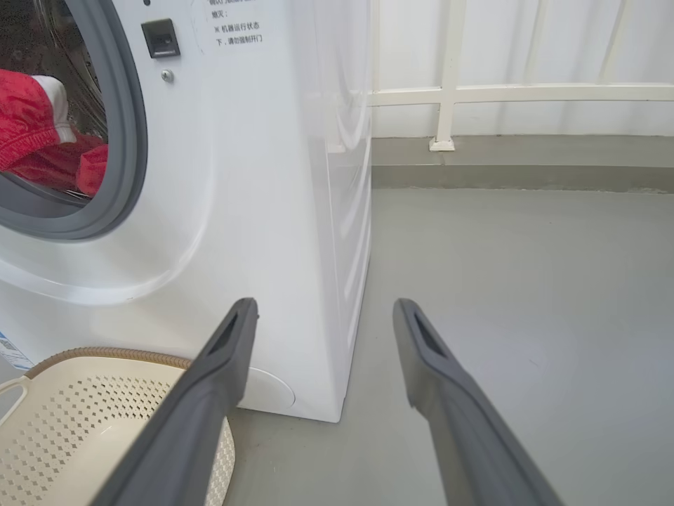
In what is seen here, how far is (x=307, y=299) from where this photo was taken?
321 mm

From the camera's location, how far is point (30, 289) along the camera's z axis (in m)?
0.40

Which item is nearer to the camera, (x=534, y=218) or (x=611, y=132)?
(x=534, y=218)

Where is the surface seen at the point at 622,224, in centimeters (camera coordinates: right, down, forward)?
(67.9, -6.7, 85.7)

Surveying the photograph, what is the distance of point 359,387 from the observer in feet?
1.74

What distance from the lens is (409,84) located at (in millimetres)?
1128

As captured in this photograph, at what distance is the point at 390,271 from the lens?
0.77m

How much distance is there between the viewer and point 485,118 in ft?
3.88

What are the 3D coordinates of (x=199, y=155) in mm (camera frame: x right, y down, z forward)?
(-110, -78, 273)

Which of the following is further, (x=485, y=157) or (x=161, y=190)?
(x=485, y=157)

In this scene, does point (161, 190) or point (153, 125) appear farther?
point (161, 190)

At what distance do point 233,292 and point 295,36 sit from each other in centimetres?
22.2

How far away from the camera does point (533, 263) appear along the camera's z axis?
75.8 cm

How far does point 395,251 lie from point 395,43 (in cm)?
67.3

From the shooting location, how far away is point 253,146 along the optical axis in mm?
244

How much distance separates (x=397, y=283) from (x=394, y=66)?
0.74 m

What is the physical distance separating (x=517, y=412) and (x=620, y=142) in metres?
1.01

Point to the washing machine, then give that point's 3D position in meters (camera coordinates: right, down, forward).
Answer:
[258, 176], at (-0.059, -0.057, 0.256)
